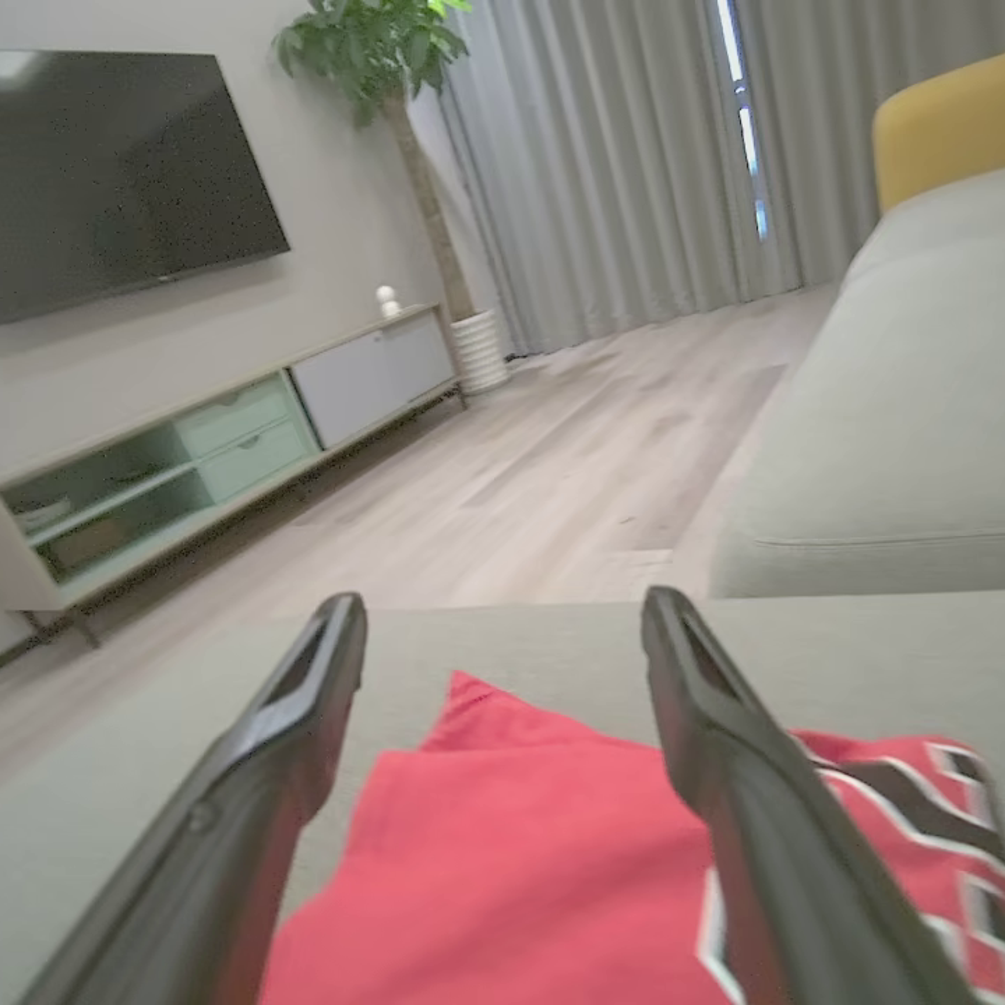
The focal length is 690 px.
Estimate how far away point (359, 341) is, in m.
2.636
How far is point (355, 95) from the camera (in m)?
3.034
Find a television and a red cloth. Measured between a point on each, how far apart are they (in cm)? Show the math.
Television: pixel (76, 162), depth ≈ 204.9 cm
Red cloth: pixel (515, 891), depth ≈ 18.4 cm
Offset across the image ≈ 182.6 cm
Depth offset = 204.9 - 18.4 = 186.5 cm
Distance = √(offset across the image² + depth offset²) = √(182.6² + 186.5²) = 261.0 cm
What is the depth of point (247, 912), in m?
0.065
